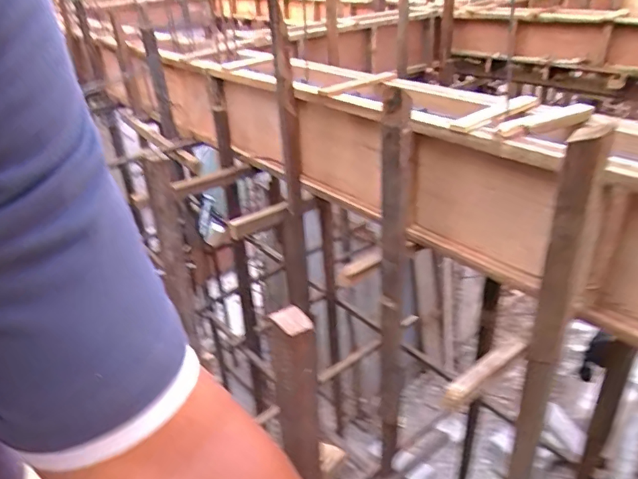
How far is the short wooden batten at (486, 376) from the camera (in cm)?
108.3
